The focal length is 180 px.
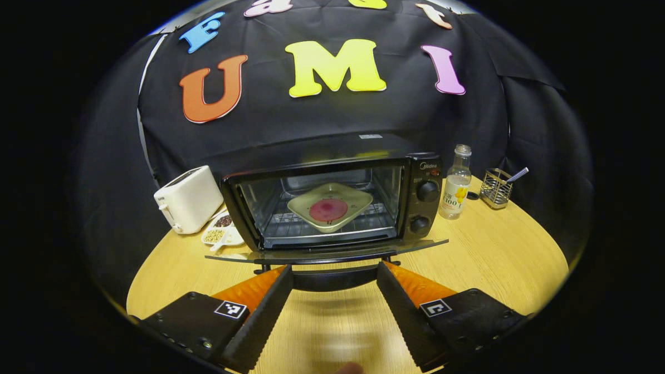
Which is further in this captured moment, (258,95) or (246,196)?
(258,95)

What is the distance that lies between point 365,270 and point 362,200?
0.797 feet

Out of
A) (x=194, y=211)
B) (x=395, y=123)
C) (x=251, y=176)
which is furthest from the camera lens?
(x=395, y=123)

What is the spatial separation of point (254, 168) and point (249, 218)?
97mm

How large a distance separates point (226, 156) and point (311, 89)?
1.424 feet

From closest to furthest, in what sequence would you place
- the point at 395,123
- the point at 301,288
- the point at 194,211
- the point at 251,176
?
the point at 301,288 < the point at 251,176 < the point at 194,211 < the point at 395,123

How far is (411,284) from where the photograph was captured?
0.094 metres

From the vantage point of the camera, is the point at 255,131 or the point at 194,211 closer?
the point at 194,211

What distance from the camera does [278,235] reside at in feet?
1.043

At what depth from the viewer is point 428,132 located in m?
0.640

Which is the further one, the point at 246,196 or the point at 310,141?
the point at 310,141

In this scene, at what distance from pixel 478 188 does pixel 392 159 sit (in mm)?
509

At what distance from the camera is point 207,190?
486 mm

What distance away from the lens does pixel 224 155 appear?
1.989 feet

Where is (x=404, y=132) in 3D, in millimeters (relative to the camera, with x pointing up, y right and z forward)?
(247, 283, 639)

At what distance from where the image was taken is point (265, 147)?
2.036 feet

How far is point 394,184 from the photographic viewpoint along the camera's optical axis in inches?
11.35

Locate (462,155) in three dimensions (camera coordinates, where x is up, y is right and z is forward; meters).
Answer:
(0.081, 0.283, 0.307)

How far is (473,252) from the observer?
9.95 inches

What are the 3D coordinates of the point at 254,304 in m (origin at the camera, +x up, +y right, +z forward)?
(-0.078, -0.047, 0.075)

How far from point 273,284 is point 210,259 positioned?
13.76 inches

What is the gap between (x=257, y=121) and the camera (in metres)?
0.577

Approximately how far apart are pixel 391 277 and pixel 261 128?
25.80 inches
